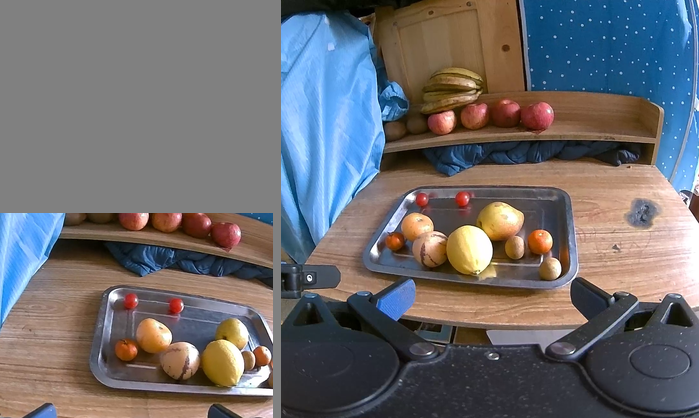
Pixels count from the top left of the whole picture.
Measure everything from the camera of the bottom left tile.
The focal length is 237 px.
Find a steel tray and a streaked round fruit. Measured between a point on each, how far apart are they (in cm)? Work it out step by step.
Steel tray: pixel (103, 365), depth: about 30.1 cm
Streaked round fruit: pixel (180, 360), depth: about 27.9 cm
Offset across the image: about 9.5 cm
Depth offset = 30.1 - 27.9 = 2.2 cm
Distance = sqrt(offset across the image^2 + depth offset^2) = sqrt(9.5^2 + 2.2^2) = 9.8 cm
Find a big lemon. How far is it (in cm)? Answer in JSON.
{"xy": [223, 362], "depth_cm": 27.6}
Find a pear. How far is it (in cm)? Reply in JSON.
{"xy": [232, 333], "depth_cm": 31.1}
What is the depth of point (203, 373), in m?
0.31
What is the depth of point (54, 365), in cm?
29.5
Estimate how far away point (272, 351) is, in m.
0.35
